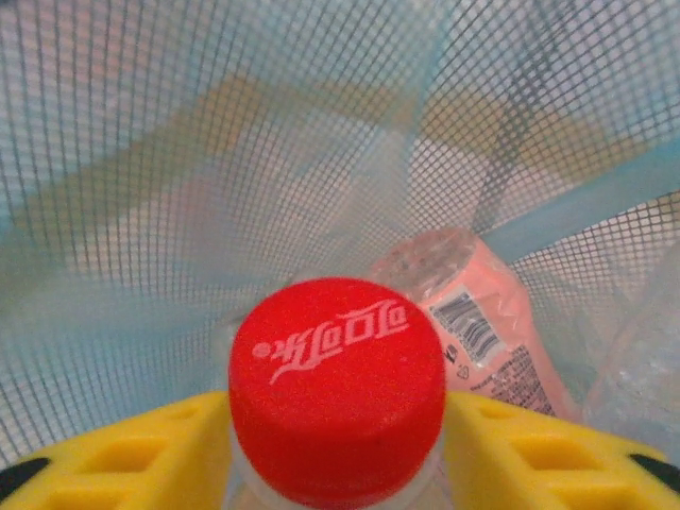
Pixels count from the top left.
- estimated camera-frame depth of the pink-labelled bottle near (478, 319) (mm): 152
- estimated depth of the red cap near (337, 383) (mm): 73
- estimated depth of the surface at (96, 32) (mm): 98
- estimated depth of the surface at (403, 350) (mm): 78
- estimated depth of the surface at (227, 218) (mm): 155
